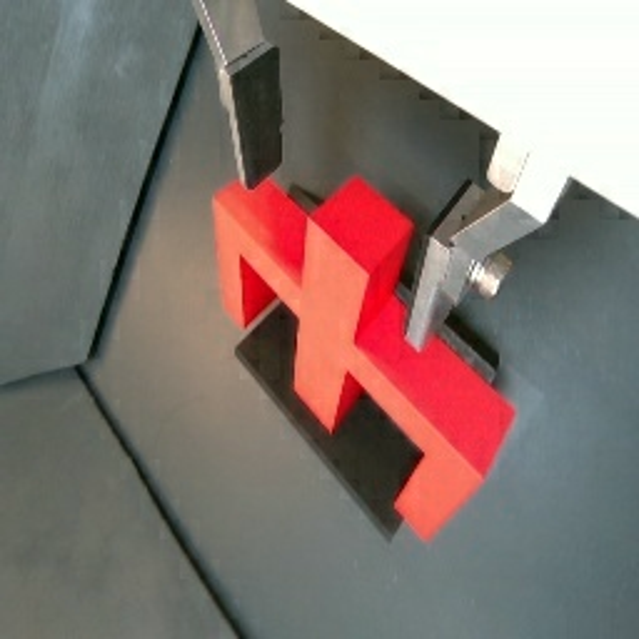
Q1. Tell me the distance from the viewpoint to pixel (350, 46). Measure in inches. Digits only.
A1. 9.3

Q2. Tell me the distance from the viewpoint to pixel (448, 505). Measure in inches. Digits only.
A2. 6.5

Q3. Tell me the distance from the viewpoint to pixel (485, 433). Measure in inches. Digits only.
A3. 6.0

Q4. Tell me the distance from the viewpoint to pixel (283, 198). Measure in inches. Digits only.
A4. 8.0

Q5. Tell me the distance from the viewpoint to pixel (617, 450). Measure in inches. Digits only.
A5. 7.2

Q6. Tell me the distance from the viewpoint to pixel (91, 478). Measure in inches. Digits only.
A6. 12.9

